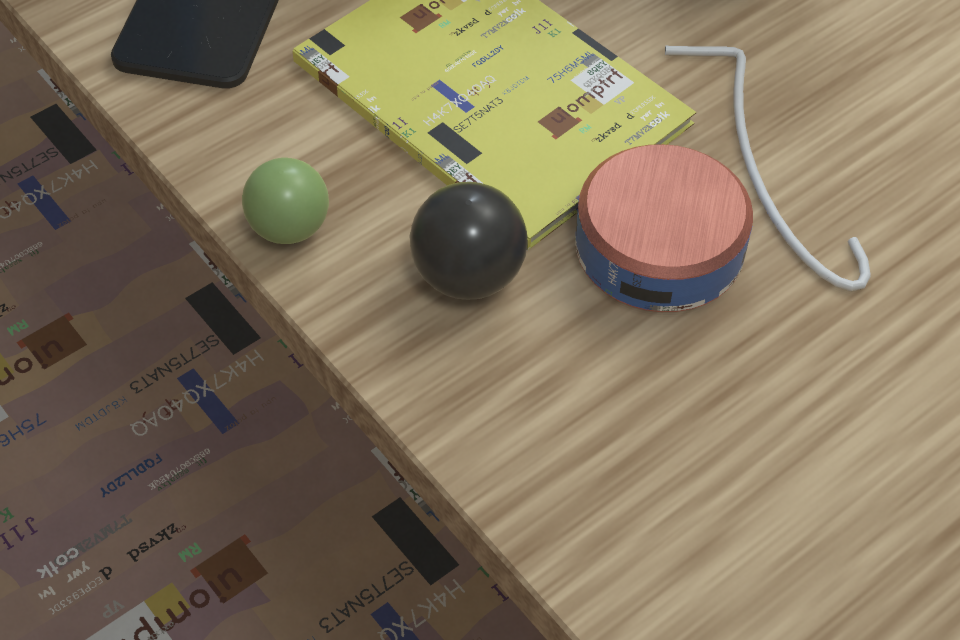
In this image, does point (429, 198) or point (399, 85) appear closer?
point (429, 198)

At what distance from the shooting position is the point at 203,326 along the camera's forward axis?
164.4 cm

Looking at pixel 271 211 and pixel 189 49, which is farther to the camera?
pixel 189 49

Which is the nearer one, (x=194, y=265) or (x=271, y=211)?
(x=271, y=211)

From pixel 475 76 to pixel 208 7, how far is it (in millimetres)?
159

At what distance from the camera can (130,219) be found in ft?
5.673

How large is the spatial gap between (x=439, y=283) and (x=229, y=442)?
2.876 ft

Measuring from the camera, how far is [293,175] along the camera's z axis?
2.447 ft

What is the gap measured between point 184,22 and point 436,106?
155 mm

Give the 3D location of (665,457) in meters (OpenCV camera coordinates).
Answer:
(0.085, 0.063, 0.704)

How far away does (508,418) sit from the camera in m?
0.715

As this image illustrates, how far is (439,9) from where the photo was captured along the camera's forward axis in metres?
0.862

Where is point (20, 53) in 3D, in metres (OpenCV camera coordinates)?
(-0.561, -0.326, 1.881)

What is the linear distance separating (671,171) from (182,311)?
0.990 metres

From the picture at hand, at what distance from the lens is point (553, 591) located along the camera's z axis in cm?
66.4

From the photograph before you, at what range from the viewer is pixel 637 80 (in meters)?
0.830

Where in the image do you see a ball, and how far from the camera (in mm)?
(468, 240), 712 mm

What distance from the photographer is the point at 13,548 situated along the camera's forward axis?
1.488 metres
